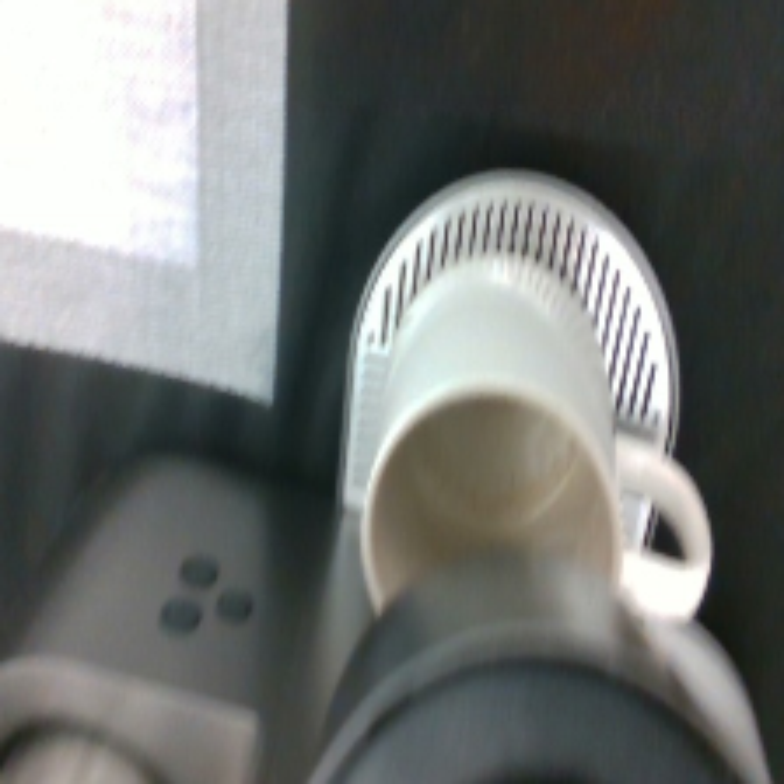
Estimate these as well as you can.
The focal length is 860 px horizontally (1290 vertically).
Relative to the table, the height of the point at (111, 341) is 0.0cm.
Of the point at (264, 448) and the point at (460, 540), the point at (460, 540) is higher.
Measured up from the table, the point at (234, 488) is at 2.4cm.
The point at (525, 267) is 3.1cm above the table.
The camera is 37.9cm above the table.
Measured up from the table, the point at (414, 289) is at 2.3cm.
